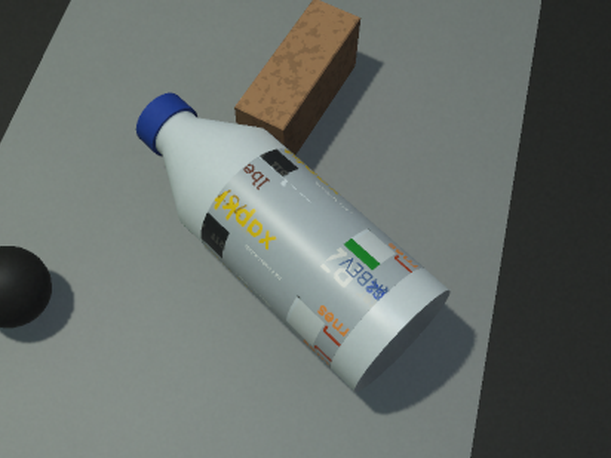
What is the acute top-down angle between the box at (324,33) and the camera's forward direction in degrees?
28°

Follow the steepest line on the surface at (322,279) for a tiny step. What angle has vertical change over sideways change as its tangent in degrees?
26°

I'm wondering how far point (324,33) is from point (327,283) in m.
0.15 metres

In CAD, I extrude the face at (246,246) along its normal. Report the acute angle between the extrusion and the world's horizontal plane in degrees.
39°

